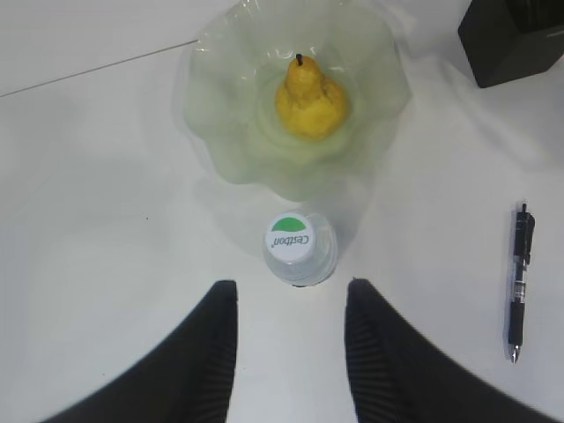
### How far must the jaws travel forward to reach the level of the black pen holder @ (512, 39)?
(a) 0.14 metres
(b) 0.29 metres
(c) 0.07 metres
b

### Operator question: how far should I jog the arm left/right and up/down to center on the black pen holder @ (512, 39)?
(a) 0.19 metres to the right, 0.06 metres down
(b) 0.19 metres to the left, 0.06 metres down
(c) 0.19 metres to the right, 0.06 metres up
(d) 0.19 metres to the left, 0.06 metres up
c

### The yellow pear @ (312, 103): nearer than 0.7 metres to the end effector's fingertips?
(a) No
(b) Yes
b

